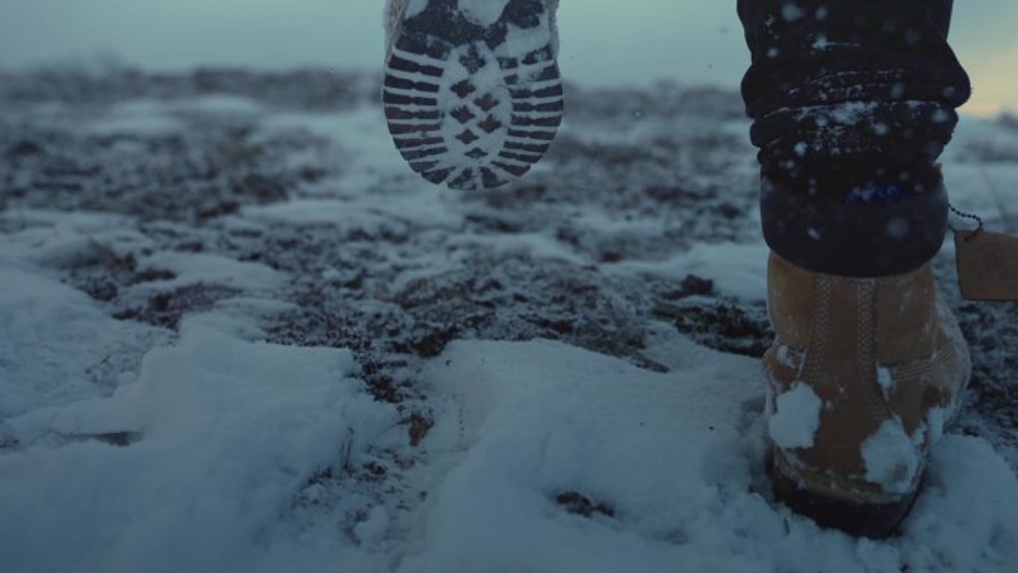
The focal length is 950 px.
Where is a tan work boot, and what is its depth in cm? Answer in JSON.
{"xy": [859, 392], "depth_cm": 55.1}
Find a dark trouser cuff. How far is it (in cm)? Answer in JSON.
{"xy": [853, 231], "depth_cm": 53.5}
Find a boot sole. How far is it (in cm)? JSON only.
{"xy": [841, 508], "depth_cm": 55.3}
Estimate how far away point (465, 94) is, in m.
0.705
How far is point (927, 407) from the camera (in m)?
0.561
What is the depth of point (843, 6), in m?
0.532
